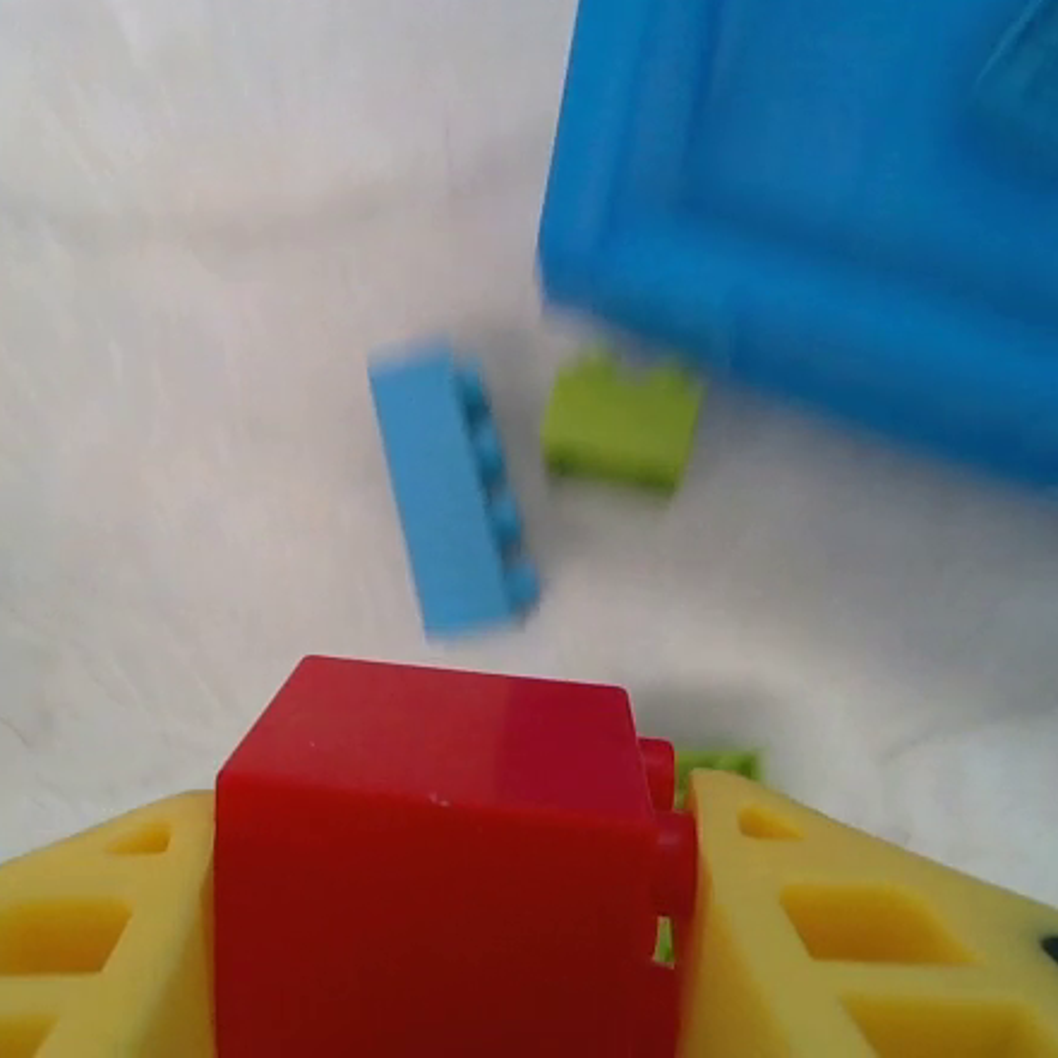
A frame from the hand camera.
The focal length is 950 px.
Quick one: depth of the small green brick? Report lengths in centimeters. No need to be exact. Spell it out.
Twenty centimetres.

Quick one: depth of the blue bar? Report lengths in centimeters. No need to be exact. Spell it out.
Twenty centimetres.

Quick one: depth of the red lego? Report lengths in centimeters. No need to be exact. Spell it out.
Eight centimetres.

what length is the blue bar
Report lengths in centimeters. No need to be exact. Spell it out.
Six centimetres.

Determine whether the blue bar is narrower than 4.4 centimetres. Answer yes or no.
Yes.

